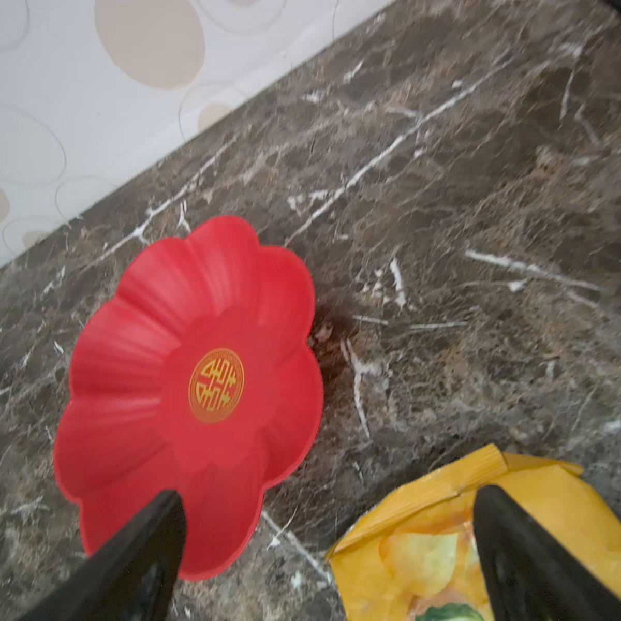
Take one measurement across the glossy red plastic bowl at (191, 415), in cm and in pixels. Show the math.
Real size ≈ 24.6 cm
Opposite edges: (88, 553), (288, 250)
Size in the image = sqrt((288 - 88)^2 + (553 - 250)^2) = 363 px
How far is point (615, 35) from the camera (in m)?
0.270
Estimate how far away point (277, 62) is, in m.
0.420
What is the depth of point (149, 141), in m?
0.462
